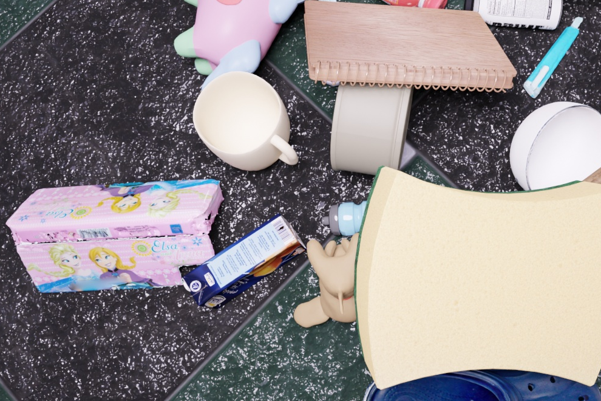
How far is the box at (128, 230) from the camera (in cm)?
66.8
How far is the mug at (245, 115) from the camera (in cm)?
64.5
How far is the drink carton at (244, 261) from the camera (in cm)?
63.6
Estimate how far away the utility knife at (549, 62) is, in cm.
68.7
